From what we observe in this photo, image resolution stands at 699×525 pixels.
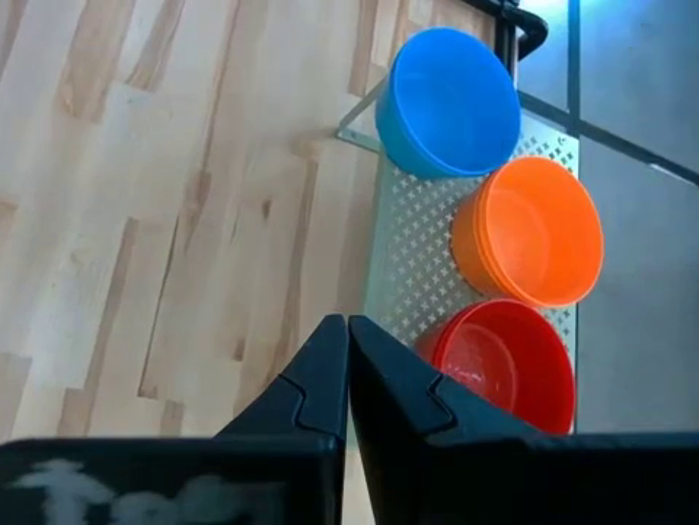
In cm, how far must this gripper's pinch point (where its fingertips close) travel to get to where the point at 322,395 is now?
4.2

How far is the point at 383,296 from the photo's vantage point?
14.65 inches

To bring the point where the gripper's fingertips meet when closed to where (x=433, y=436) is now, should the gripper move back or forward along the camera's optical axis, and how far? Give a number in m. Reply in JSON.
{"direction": "back", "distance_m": 0.050}

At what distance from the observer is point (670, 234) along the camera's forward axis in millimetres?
2296

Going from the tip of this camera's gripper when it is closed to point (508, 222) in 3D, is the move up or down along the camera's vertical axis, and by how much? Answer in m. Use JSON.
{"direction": "up", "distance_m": 0.054}

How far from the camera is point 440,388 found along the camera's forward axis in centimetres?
7.2

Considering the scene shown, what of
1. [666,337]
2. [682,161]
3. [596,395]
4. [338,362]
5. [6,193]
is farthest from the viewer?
[682,161]

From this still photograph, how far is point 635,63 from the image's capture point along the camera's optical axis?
246.7cm

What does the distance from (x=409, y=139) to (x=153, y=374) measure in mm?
295

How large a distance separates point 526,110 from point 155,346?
79.98 inches

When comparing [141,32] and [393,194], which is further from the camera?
[141,32]

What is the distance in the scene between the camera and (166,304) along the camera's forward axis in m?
0.426

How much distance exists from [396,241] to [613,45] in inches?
102.91

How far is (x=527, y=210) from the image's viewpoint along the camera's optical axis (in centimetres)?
43.3

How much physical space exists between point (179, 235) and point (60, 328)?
0.430 feet

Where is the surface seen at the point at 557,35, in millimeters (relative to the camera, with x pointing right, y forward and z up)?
(951, 2242, 1042)

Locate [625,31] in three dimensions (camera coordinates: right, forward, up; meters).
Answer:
(1.393, 2.492, 1.170)

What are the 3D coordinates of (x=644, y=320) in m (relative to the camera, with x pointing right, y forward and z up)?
(1.243, 2.096, -0.243)

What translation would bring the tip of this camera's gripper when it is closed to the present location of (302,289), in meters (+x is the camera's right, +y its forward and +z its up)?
(-0.051, 0.379, -0.010)

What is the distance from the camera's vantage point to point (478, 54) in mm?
393

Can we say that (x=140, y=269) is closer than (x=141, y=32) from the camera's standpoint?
Yes

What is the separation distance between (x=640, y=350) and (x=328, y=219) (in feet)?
6.559

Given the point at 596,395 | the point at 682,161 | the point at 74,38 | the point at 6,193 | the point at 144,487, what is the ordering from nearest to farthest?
the point at 144,487 < the point at 6,193 < the point at 74,38 < the point at 596,395 < the point at 682,161

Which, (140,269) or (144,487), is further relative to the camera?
(140,269)

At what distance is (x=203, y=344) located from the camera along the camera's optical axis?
434 mm

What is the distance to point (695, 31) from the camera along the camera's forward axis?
108.67 inches

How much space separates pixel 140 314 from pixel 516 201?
349 millimetres
